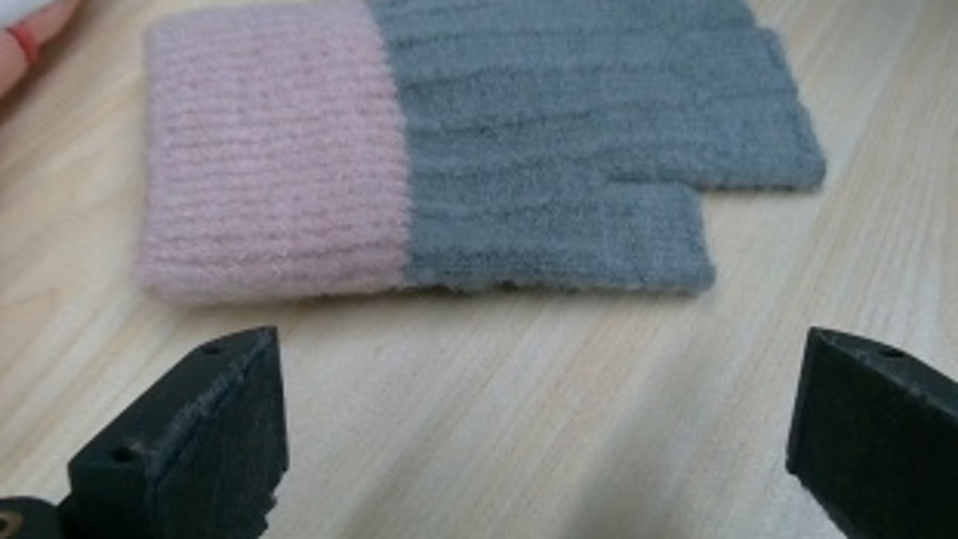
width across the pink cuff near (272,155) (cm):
6
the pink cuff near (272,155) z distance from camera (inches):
6
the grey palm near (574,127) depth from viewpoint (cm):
16
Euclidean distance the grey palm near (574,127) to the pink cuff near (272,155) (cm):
7
